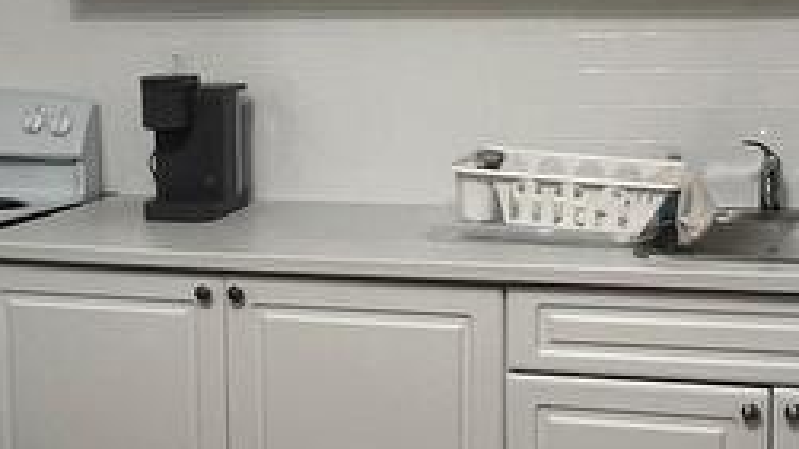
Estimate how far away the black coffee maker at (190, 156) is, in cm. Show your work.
Edges: (193, 73), (193, 222)
Actual size: about 31.7 cm
Size in the image = 222 - 73 = 149 px
Focal length: about 1030 px
Depth = focal length * actual size / size in the image = 1030 * 31.7 / 149 = 219.1 cm
